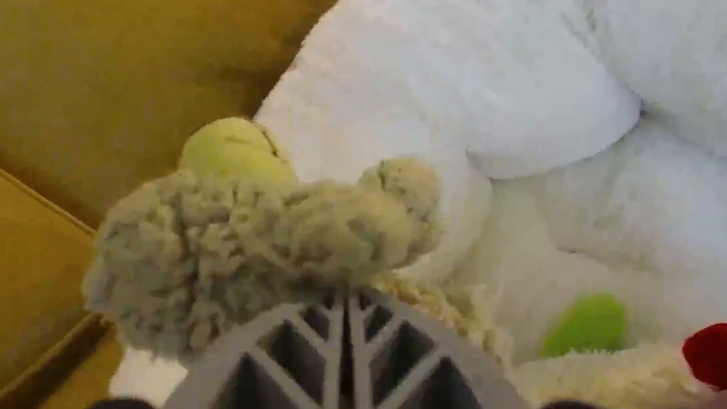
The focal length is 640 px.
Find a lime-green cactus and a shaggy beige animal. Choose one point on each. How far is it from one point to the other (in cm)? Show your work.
Lime-green cactus: pixel (586, 319), depth ≈ 34.1 cm
Shaggy beige animal: pixel (243, 240), depth ≈ 11.9 cm
Offset in the image plane ≈ 17.5 cm
Depth offset = 34.1 - 11.9 = 22.2 cm
Total distance = √(offset in the image plane² + depth offset²) = √(17.5² + 22.2²) = 28.3 cm
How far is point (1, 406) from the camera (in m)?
0.34
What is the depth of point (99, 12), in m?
0.52
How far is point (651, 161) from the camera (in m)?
0.36
